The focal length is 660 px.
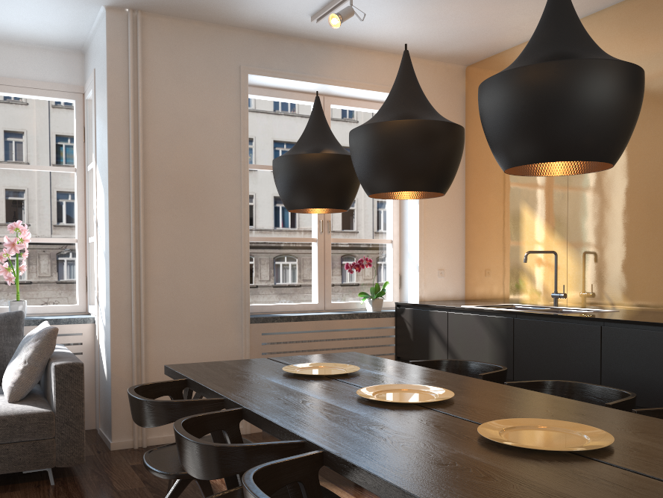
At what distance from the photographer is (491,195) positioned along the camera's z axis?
17.1 feet

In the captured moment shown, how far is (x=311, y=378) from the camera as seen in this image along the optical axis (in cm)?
280

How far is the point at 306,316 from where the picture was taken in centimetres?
477

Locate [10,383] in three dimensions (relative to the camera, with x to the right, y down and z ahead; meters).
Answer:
(-1.76, 0.74, 3.53)

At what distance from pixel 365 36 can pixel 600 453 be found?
12.2 feet

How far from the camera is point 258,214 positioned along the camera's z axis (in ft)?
172

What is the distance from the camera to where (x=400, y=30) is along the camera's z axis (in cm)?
466

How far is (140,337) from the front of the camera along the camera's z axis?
4.20m

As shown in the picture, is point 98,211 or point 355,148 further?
point 98,211

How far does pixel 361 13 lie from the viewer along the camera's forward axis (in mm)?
4355

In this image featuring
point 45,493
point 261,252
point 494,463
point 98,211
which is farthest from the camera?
point 261,252

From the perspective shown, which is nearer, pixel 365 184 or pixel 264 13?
pixel 365 184

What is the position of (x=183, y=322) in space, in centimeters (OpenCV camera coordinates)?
(-99, 49, 434)

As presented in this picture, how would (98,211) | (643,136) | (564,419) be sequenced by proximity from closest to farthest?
(564,419) → (643,136) → (98,211)

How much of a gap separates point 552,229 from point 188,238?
8.24ft

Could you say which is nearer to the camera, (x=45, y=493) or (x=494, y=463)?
(x=494, y=463)

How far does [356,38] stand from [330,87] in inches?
15.5

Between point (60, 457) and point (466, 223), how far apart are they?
139 inches

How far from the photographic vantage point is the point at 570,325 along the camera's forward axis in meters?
3.61

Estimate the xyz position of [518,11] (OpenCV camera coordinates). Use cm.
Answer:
(120, -151, 436)

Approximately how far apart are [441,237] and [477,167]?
63 cm

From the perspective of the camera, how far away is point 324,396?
242 cm

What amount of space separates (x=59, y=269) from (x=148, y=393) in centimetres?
5543
